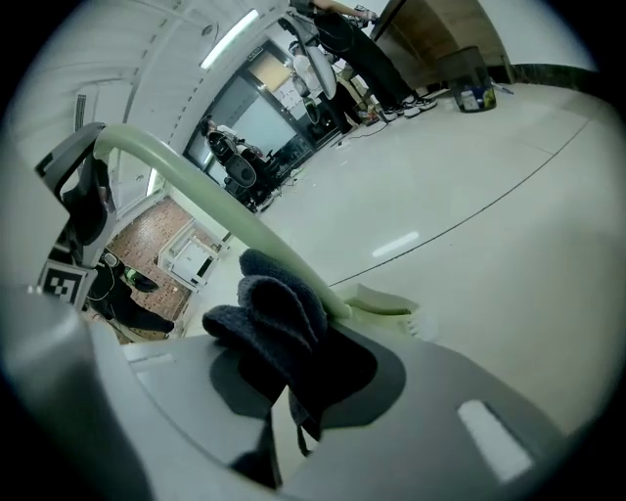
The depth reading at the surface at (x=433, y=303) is 15.1 centimetres.
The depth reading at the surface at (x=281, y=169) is 325.1 centimetres.
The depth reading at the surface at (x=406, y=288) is 19.1 centimetres.
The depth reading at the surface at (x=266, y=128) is 264.3 centimetres.
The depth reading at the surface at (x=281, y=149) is 293.8 centimetres.
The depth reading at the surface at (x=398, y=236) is 25.9 centimetres.
